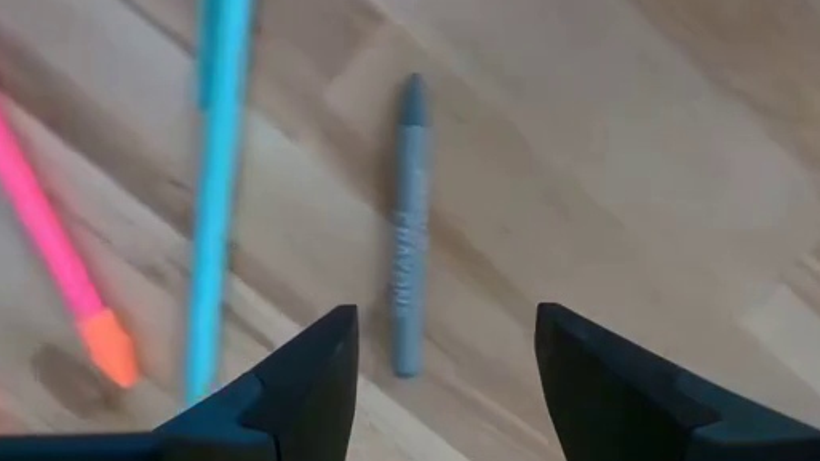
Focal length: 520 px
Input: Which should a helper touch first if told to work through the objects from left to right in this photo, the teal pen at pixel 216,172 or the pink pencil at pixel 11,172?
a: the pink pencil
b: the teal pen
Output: a
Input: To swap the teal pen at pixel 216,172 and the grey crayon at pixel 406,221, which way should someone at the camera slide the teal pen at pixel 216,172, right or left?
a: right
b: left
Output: a
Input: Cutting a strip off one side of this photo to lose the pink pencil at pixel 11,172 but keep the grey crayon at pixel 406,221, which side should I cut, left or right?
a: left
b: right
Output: a
